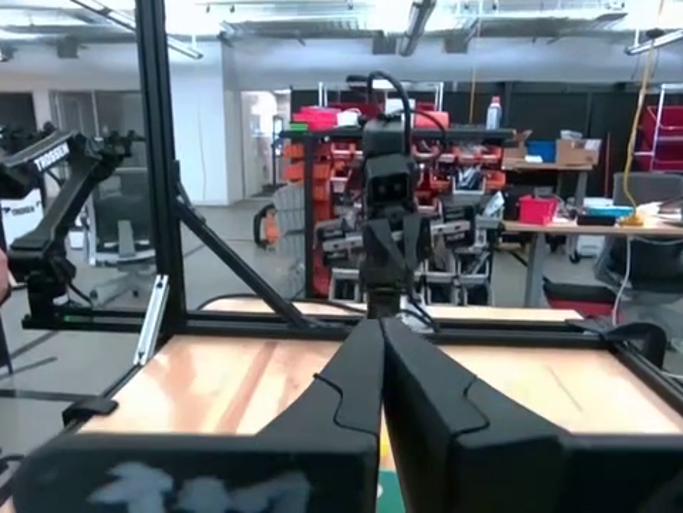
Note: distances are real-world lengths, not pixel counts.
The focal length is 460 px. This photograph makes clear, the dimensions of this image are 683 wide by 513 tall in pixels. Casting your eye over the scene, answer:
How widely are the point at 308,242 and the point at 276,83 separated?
2.80 meters

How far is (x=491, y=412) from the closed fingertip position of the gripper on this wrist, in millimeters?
49

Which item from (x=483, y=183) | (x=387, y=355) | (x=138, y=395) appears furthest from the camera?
(x=483, y=183)

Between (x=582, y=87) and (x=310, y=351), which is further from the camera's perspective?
(x=582, y=87)

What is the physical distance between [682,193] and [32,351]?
3.62 metres

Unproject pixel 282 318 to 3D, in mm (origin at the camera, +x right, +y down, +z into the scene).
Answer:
(-102, 107, 793)

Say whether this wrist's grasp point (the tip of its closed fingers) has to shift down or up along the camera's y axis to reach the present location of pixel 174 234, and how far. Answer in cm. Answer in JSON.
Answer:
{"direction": "up", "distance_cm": 5.4}

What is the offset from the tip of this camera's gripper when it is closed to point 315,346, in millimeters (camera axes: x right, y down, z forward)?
(-51, 125, 626)

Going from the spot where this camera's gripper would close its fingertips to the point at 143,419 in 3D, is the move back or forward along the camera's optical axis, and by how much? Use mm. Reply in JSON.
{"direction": "forward", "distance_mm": 427}

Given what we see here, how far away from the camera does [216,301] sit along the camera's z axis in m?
0.89

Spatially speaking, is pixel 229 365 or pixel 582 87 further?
pixel 582 87

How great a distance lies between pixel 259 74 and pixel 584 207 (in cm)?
357.7

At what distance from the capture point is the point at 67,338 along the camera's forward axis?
2.52 m

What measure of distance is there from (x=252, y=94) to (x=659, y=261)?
13.086 feet

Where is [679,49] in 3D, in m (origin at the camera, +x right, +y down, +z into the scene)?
(2.807, -1.722, 3.852)

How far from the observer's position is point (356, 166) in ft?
7.40

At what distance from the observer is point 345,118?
242.8cm

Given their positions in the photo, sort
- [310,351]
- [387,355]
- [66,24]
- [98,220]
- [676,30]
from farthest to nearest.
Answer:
[66,24] > [676,30] > [98,220] > [310,351] > [387,355]

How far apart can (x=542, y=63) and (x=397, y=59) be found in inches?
51.02

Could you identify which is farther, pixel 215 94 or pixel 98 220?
pixel 215 94

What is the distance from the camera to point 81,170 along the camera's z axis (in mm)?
841

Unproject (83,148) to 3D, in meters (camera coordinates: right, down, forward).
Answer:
(-0.474, -0.197, 0.831)

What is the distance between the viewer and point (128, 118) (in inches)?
173.07

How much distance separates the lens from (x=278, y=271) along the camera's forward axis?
3393 millimetres

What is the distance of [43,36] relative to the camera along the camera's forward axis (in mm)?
4278

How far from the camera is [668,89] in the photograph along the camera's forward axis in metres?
3.55

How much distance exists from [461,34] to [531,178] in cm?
163.8
